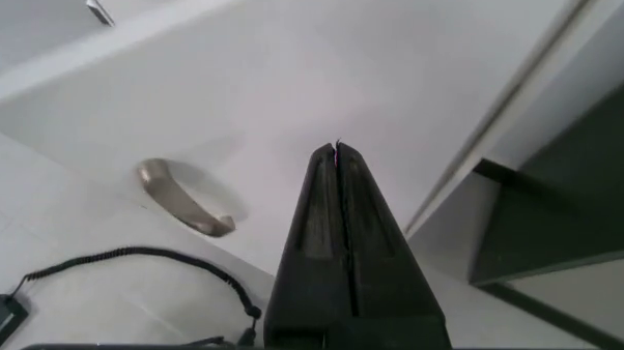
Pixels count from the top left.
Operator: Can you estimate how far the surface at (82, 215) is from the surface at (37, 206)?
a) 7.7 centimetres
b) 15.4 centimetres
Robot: b
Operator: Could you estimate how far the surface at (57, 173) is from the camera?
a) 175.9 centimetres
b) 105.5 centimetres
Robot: b
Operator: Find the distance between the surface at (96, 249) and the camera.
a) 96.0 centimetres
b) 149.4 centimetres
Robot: a
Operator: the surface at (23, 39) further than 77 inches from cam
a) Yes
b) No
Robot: b
